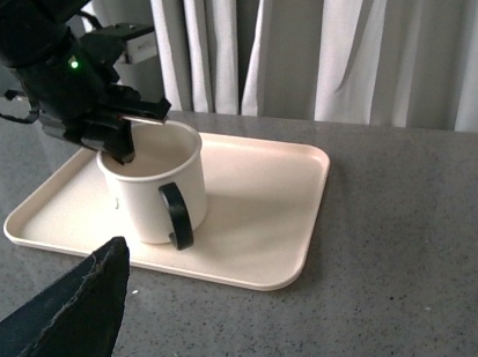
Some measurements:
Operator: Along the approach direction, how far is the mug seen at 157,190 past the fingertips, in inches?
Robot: The mug seen at 157,190: 9.4 in.
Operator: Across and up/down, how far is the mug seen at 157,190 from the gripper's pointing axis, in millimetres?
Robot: You'd move 113 mm to the left and 151 mm down.
